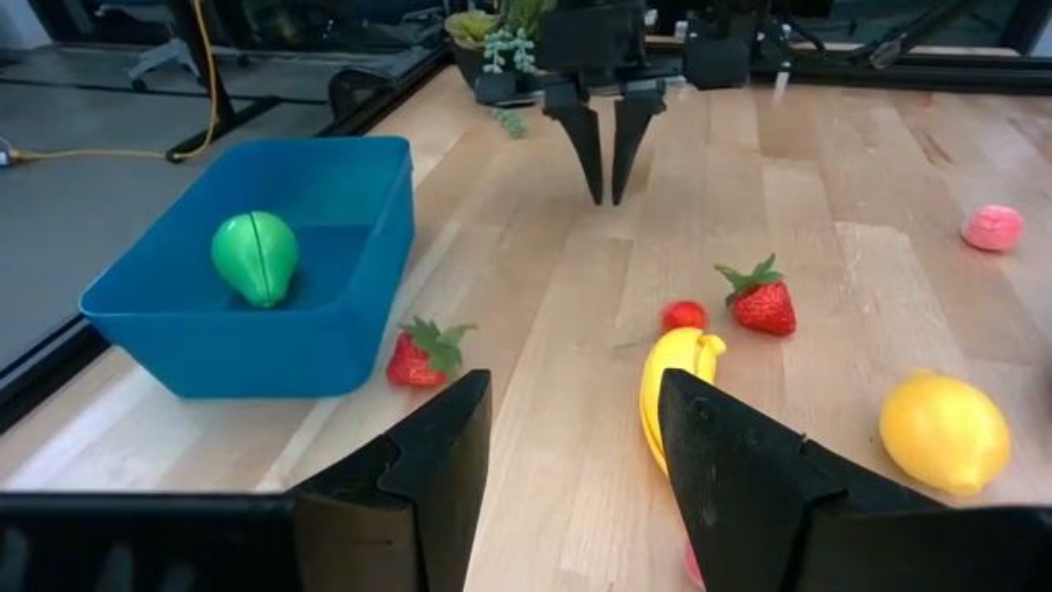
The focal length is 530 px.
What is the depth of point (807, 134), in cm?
50.8
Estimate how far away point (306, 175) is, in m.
0.38
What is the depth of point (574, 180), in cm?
45.1
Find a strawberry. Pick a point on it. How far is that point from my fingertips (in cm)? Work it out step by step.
Where the fingertips would meet: pixel (580, 394), depth ≈ 11.0 cm
Strawberry: pixel (758, 301), depth ≈ 29.5 cm
Forward = object depth − fingertip depth = 29.5 − 11.0 = 18.5 cm
Right of the fingertips ≈ 11.7 cm
Down from the fingertips ≈ -1.9 cm
Distance = √(forward² + right² + down²) = √(18.5² + 11.7² + (-1.9)²) = 22.0 cm
